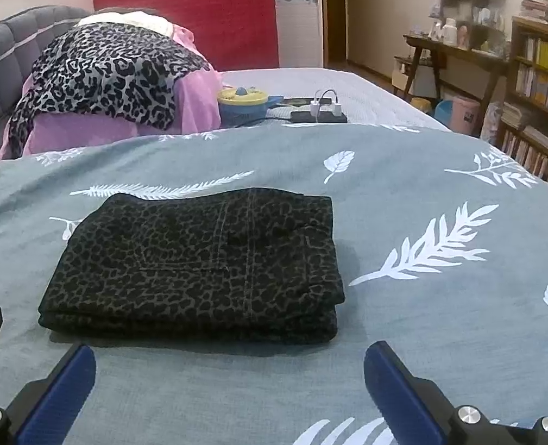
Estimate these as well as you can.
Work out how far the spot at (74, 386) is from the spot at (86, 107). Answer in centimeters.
100.3 centimeters
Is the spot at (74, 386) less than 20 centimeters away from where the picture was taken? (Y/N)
Y
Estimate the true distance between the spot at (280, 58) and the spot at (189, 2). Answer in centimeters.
About 115.9 centimeters, straight-line.
